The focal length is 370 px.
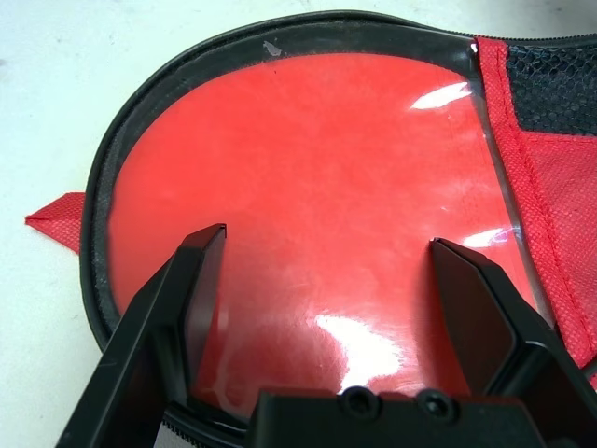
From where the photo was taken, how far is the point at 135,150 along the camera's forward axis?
143 mm

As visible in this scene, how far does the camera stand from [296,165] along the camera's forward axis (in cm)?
14.0

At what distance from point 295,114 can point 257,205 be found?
43mm

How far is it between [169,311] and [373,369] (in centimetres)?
6.5

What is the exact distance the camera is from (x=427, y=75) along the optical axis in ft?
0.508

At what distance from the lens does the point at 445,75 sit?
0.155 m

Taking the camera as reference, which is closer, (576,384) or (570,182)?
(576,384)

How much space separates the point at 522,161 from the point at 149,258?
0.142 m

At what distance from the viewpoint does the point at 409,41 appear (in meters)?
0.157

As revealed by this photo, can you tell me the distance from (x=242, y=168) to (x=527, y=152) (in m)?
0.110

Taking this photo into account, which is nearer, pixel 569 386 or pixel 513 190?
pixel 569 386

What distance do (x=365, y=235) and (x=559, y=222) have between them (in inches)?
2.91

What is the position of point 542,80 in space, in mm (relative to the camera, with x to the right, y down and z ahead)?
(106, -63, 159)

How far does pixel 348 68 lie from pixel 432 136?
47mm

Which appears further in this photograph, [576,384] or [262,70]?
[262,70]

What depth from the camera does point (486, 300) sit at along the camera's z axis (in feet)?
0.302

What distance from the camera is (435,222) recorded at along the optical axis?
5.12 inches

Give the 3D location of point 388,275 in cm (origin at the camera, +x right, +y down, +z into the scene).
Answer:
(3.0, 1.7, 12.3)

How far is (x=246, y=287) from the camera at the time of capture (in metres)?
0.122

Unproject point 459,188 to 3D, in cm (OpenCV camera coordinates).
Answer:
(5.9, -1.4, 13.5)

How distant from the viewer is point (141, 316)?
8.0 cm
